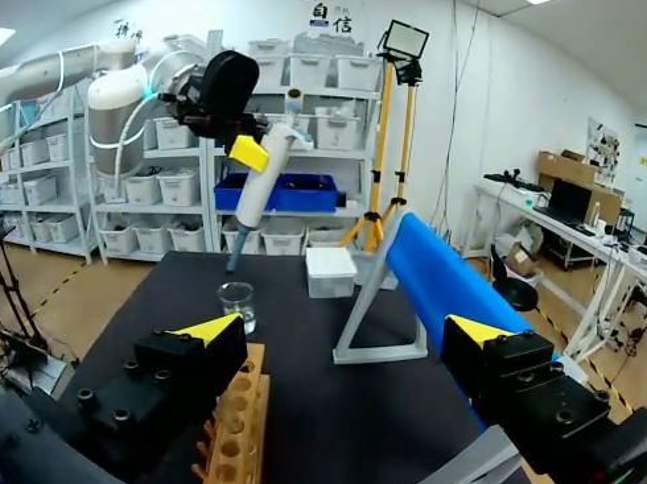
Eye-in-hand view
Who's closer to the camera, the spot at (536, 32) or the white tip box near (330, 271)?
The white tip box near (330, 271).

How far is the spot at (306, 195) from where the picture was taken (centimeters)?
182.4 cm.

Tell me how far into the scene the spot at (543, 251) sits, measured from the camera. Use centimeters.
258.2 cm.

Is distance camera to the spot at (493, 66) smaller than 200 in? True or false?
True.

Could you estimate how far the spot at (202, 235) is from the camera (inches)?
78.4 in.

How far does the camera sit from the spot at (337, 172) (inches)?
93.2 in.

